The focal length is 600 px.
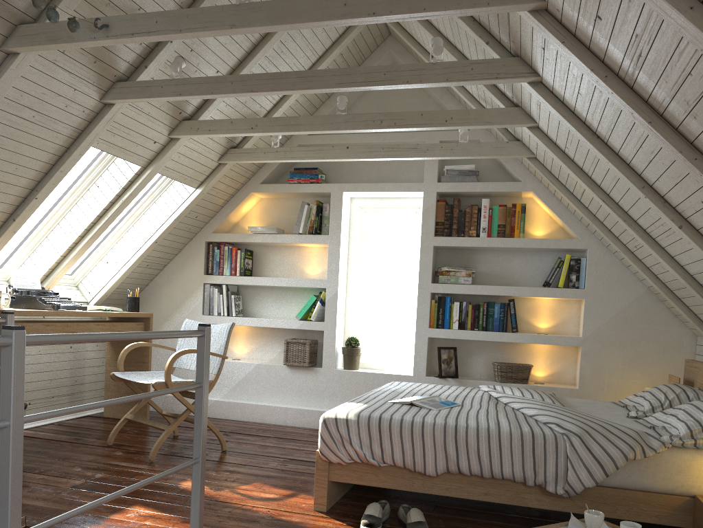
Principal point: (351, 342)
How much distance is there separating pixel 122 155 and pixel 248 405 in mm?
2041

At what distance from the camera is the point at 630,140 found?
7.19ft

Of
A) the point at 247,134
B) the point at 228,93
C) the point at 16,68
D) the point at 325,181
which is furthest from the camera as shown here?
the point at 325,181

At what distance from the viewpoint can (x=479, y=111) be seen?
3.10 meters

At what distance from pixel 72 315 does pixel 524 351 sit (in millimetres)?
3035

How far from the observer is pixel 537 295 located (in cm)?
413

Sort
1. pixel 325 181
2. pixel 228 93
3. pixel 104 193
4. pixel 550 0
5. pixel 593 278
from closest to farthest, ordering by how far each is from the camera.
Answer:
pixel 550 0 → pixel 228 93 → pixel 104 193 → pixel 593 278 → pixel 325 181

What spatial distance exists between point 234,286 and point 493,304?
2061mm

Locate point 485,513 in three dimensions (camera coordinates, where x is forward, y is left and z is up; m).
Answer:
(2.78, -0.62, -0.78)

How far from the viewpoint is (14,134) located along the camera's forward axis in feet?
9.31

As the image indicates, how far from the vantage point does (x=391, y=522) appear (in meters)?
2.58

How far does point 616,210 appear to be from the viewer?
2.98 meters

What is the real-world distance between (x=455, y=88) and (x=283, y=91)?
146 centimetres

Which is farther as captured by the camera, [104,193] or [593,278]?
[593,278]

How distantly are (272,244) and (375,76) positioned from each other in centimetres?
231

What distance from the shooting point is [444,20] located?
2946mm

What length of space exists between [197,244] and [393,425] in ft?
9.62

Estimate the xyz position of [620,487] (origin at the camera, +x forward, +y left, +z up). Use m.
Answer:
(2.35, -1.05, -0.56)

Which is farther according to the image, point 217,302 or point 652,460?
point 217,302

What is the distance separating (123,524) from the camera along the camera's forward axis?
240 cm

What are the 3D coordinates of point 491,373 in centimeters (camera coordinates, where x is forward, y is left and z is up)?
(443, -103, -23)

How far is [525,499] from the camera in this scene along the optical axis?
2449mm

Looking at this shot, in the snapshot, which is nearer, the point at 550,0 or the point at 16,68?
the point at 550,0
